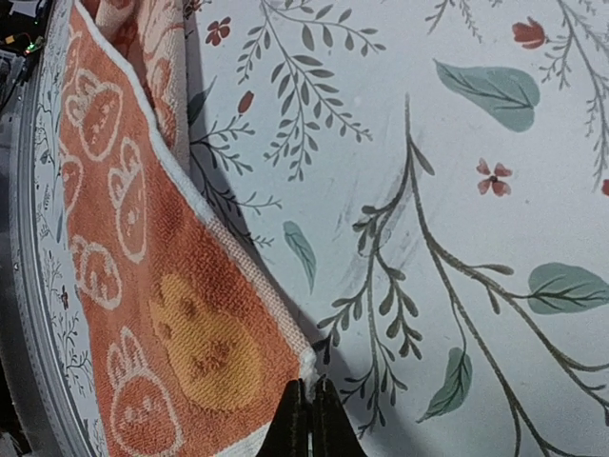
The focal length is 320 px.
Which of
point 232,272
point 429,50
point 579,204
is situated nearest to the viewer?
point 579,204

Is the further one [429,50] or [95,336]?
[95,336]

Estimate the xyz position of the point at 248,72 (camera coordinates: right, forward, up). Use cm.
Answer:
(-2.3, 11.9, 6.2)

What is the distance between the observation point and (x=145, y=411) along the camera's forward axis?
125 mm

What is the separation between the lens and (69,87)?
16.6 cm

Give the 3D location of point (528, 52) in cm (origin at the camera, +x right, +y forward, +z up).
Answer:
(6.7, 7.1, 5.2)

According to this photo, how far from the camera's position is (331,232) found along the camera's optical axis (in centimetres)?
10.1

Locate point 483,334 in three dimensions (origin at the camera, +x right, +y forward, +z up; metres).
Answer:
(0.050, 0.078, -0.030)

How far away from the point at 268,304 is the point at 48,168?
28.0cm

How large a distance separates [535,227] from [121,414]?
0.197 metres

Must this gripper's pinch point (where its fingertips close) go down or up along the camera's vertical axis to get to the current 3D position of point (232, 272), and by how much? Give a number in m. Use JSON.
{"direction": "up", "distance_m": 0.037}

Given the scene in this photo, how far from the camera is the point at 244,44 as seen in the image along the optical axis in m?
0.122

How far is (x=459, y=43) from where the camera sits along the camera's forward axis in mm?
82

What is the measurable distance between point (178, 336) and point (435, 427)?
9.5cm

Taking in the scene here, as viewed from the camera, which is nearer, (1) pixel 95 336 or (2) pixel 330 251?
(2) pixel 330 251

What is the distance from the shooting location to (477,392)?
0.077 m

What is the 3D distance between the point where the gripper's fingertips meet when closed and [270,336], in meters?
0.022

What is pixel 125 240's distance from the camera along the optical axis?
140 mm

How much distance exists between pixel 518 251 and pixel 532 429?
56mm

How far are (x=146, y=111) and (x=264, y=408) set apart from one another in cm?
13.5

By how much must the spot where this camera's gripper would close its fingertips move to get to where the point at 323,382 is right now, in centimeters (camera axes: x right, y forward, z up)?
(0.4, -0.5, 0.6)

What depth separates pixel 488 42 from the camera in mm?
77

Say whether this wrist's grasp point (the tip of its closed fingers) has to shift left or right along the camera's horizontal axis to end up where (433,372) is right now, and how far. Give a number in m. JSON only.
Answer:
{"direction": "right", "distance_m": 0.036}

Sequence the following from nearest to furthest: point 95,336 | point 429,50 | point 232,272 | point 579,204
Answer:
point 579,204
point 429,50
point 232,272
point 95,336

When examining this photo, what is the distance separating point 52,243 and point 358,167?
26.6cm

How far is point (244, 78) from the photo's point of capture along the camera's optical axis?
12.0 centimetres
